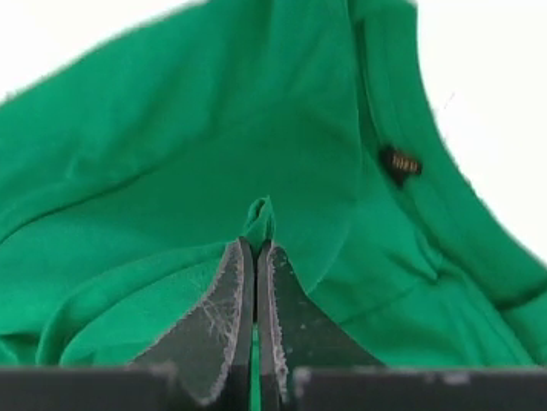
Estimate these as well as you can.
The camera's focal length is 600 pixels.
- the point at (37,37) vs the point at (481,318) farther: the point at (37,37)
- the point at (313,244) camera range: 10.3 inches
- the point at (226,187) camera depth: 10.8 inches
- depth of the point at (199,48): 10.4 inches
